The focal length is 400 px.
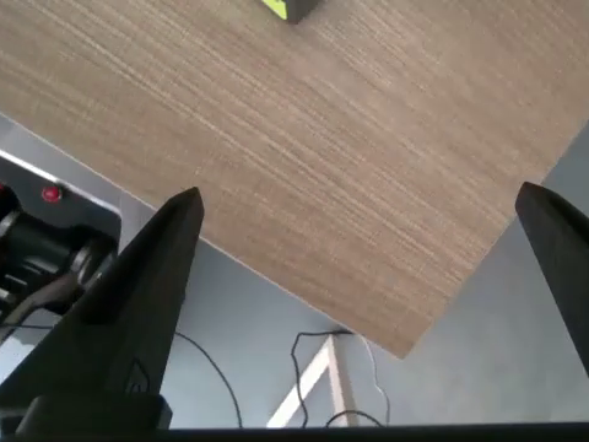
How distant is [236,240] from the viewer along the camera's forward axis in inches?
10.43

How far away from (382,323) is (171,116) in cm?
19.6

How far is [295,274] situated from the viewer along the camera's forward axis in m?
0.270

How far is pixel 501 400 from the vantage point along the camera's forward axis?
3.616 ft

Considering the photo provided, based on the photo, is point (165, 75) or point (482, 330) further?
point (482, 330)

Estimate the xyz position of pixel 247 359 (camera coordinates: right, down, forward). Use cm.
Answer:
(-12.4, 37.2, 109.3)

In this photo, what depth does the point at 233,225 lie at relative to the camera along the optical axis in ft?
0.863

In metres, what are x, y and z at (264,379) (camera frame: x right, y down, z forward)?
(-0.079, 0.435, 1.105)

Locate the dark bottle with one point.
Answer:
(286, 9)

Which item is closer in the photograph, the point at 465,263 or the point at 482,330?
the point at 465,263

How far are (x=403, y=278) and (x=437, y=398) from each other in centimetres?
99.9

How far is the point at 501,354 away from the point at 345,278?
102.5 cm

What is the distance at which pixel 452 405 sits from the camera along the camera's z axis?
3.615 feet

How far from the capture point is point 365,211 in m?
0.263

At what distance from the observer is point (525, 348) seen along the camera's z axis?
107.1 centimetres

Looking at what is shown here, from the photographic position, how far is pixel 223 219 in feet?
0.862

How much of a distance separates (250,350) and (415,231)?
912 mm
